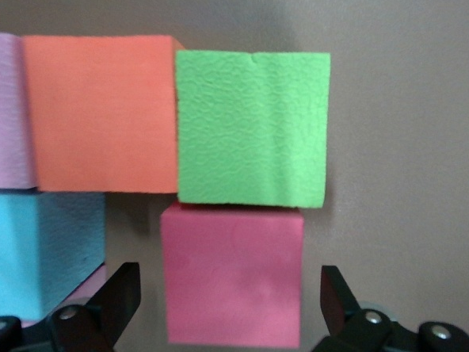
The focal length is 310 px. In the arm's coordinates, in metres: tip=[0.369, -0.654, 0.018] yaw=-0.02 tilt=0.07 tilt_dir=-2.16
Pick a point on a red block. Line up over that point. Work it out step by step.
Red block: at (232, 276)
Spot straight below the gripper: (231, 281)
Gap right in the image ≈ 0.005 m
Gap up in the image ≈ 0.020 m
Image right, in the arm's axes = (cos(yaw), sin(yaw)) = (cos(-0.02), sin(-0.02)) = (1.000, -0.020)
Image up, in the arm's axes = (-sin(yaw), cos(yaw)) = (0.020, 1.000)
Move = gap right × image right + gap up × image up = 0.005 × (1.000, -0.020) + 0.020 × (0.020, 1.000) = (0.005, 0.020) m
New position = tip + move = (0.369, -0.654) + (0.005, 0.020) = (0.374, -0.634) m
Length of the move = √(0.005² + 0.020²) = 0.021 m
Lined up to begin with (within 0.02 m)? 0.021 ≥ 0.02, so no
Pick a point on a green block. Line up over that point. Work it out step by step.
Green block: at (253, 127)
Spot straight below the gripper: (231, 281)
Gap right in the image ≈ 0.014 m
Gap up in the image ≈ 0.082 m
Image right, in the arm's axes = (cos(yaw), sin(yaw)) = (cos(-0.02), sin(-0.02)) = (1.000, -0.020)
Image up, in the arm's axes = (-sin(yaw), cos(yaw)) = (0.020, 1.000)
Move = gap right × image right + gap up × image up = 0.014 × (1.000, -0.020) + 0.082 × (0.020, 1.000) = (0.016, 0.082) m
New position = tip + move = (0.369, -0.654) + (0.016, 0.082) = (0.385, -0.572) m
Length of the move = √(0.016² + 0.082²) = 0.084 m
Lined up to begin with (within 0.02 m)? 0.084 ≥ 0.02, so no
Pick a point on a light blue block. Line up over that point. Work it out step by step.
Light blue block: at (46, 252)
Spot straight below the gripper: (231, 281)
Gap right in the image ≈ -0.079 m
Gap up in the image ≈ 0.028 m
Image right, in the arm's axes = (cos(yaw), sin(yaw)) = (cos(-0.02), sin(-0.02)) = (1.000, -0.020)
Image up, in the arm's axes = (-sin(yaw), cos(yaw)) = (0.020, 1.000)
Move = gap right × image right + gap up × image up = -0.079 × (1.000, -0.020) + 0.028 × (0.020, 1.000) = (-0.078, 0.030) m
New position = tip + move = (0.369, -0.654) + (-0.078, 0.030) = (0.291, -0.624) m
Length of the move = √((-0.078)² + 0.030²) = 0.084 m
Lined up to begin with (within 0.02 m)? 0.084 ≥ 0.02, so no
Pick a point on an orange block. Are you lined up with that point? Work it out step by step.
Orange block: at (101, 115)
Spot straight below the gripper: (231, 281)
Gap right in the image ≈ -0.045 m
Gap up in the image ≈ 0.088 m
Image right, in the arm's axes = (cos(yaw), sin(yaw)) = (cos(-0.02), sin(-0.02)) = (1.000, -0.020)
Image up, in the arm's axes = (-sin(yaw), cos(yaw)) = (0.020, 1.000)
Move = gap right × image right + gap up × image up = -0.045 × (1.000, -0.020) + 0.088 × (0.020, 1.000) = (-0.043, 0.089) m
New position = tip + move = (0.369, -0.654) + (-0.043, 0.089) = (0.326, -0.565) m
Length of the move = √((-0.043)² + 0.089²) = 0.099 m
Lined up (within 0.02 m)? 0.099 ≥ 0.02, so no
